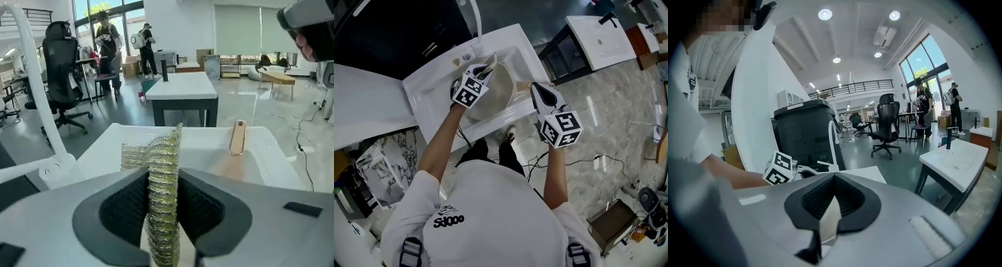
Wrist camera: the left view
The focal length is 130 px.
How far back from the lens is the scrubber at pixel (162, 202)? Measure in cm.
9.4 cm.
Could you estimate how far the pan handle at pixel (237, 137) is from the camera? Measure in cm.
31.1 cm.
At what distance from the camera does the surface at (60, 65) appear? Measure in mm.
889 mm.
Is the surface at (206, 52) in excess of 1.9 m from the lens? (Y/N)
Y.
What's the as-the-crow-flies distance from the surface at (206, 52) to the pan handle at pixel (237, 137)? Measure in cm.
442.0 cm.
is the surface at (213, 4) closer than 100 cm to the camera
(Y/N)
N.
